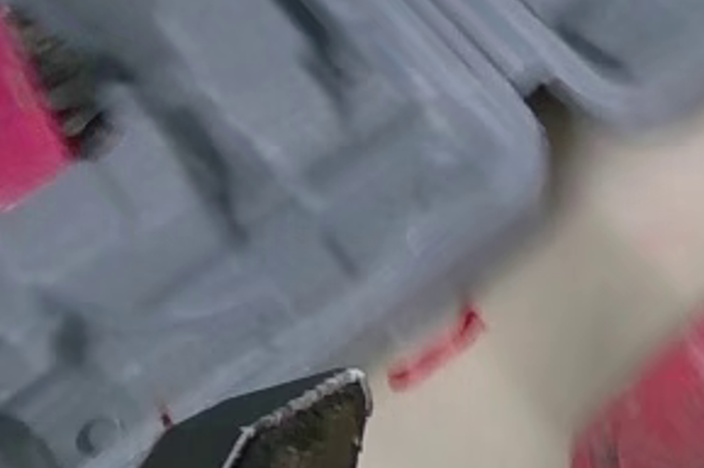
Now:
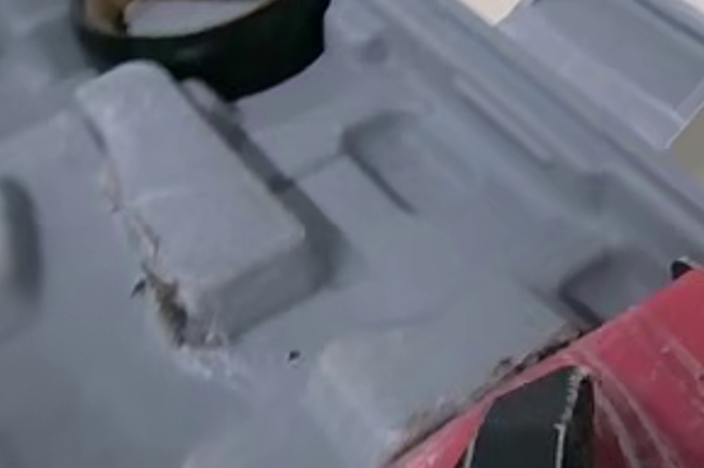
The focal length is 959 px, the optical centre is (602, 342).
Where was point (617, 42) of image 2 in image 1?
out of view
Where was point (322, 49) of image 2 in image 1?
out of view
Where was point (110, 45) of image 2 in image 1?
out of view
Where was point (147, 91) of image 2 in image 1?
out of view
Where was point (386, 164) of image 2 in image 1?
out of view
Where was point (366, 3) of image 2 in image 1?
out of view
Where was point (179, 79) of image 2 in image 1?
out of view
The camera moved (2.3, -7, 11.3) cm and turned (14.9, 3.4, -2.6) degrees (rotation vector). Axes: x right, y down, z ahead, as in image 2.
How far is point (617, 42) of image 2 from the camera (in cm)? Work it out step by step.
In image 1: out of view, so can't triangulate
Depth by eye ≈ 15.0 cm
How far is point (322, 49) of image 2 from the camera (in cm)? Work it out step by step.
In image 1: out of view, so can't triangulate
Depth by eye ≈ 17.1 cm
